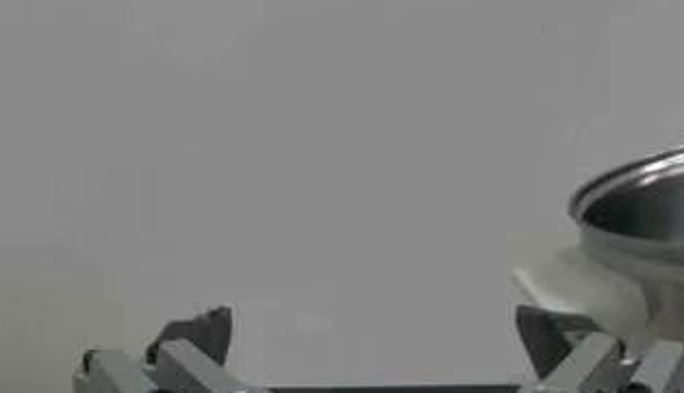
Could you work out the distance between the spot at <637, 127> and the spot at <500, 96>? Use cm. Number only. 13.3
I'd like the distance from the camera to the spot at <500, 96>. Use cm. Number only. 64.8
How far into the scene is the spot at <285, 64>, counting from the camera? Use cm. Number only. 63.0
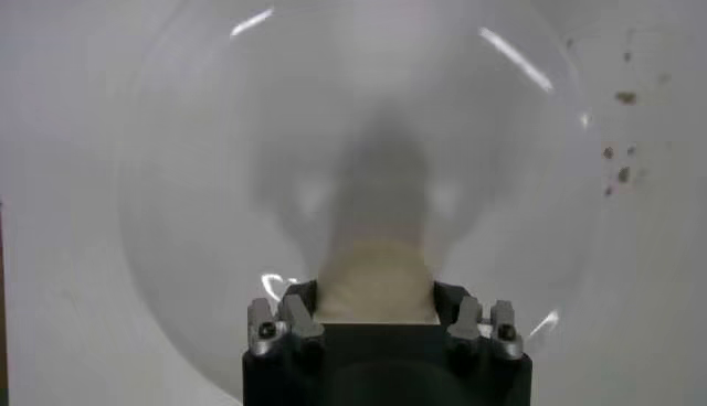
Could you work out the distance between the spot at <493, 263> and the spot at <23, 390>? Use cm. Number only. 34.8
I'd like the distance from the camera to the spot at <540, 21>. Use cm. Number only. 24.6
How far into the scene is the spot at <506, 95>, counting from the camera? Use cm. Number only. 25.3
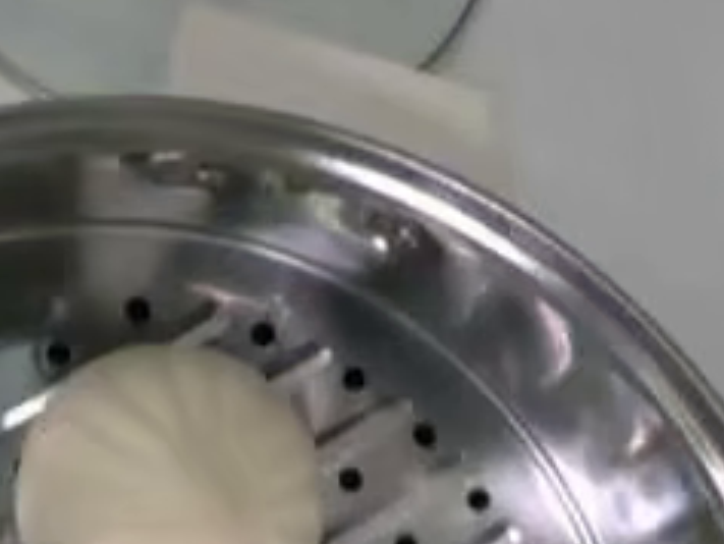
Could you work out the distance between the spot at <261, 123> and the spot at <581, 429>? Use cm. Number only. 11.1
I'd like the distance from the camera to the spot at <380, 154>. Use cm. Number only. 22.1
How far into the scene is the spot at <261, 123>, counting from the camera? Use cm. Number only. 21.6
